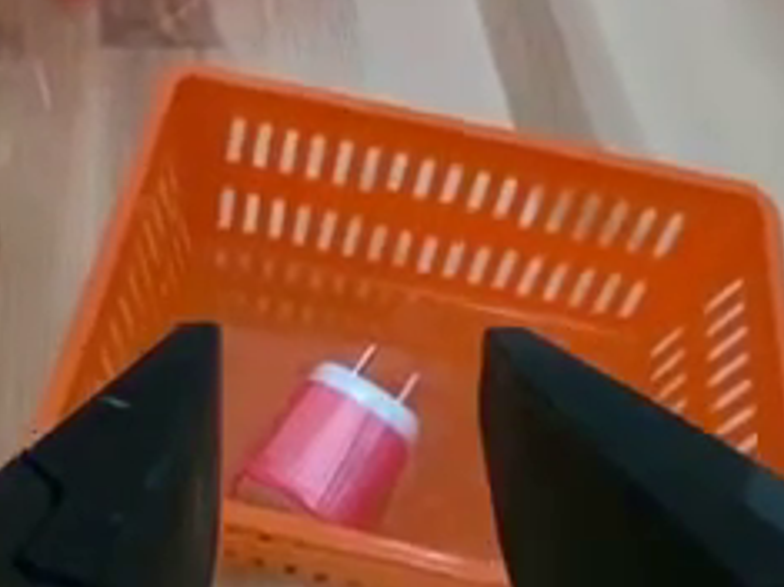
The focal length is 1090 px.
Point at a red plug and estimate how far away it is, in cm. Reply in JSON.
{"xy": [328, 438], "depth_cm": 24.0}
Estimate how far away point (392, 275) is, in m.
0.296
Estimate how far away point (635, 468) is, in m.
0.073
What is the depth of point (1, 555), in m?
0.063
